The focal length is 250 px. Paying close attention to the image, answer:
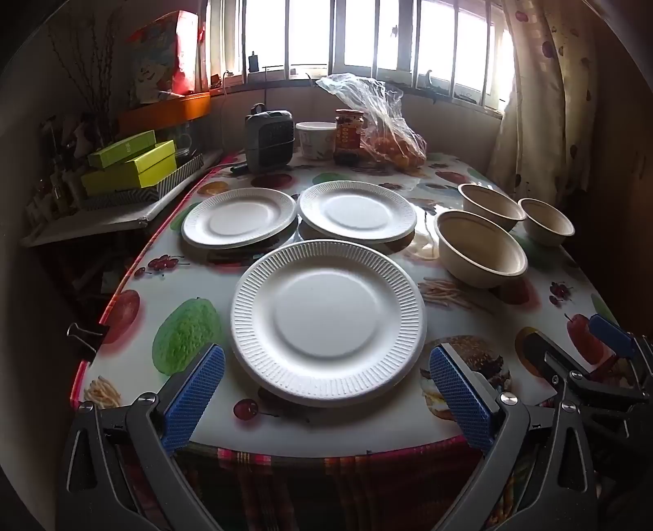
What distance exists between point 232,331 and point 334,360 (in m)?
0.09

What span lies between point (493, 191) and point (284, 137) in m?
0.44

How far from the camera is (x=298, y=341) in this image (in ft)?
0.67

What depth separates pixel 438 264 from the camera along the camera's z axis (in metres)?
0.29

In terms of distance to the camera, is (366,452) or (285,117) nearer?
(366,452)

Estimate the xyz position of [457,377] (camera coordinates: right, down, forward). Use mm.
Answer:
(51, 39, 81)

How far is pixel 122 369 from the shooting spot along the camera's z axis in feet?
0.56

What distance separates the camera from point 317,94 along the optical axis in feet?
2.13

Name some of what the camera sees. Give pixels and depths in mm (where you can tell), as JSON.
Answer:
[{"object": "far-middle plate", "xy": [357, 211], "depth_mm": 364}, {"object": "red-labelled jar", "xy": [349, 135], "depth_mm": 502}, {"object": "white tub", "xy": [315, 139], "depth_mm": 539}, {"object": "binder clip", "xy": [97, 335]}, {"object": "small dark heater", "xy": [269, 141], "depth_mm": 458}, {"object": "curtain", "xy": [543, 98]}]

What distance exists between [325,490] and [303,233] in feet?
0.95

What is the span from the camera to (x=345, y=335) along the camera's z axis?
0.21 m

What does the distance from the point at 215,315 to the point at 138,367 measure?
96 millimetres

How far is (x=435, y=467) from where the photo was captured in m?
0.13

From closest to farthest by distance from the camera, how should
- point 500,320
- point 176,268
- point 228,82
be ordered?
1. point 500,320
2. point 176,268
3. point 228,82

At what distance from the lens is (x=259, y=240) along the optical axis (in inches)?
11.74

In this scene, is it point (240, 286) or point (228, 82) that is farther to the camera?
point (228, 82)

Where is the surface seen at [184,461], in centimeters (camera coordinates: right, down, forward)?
(-10.5, 14.0, 12.7)

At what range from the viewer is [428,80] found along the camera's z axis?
634 mm
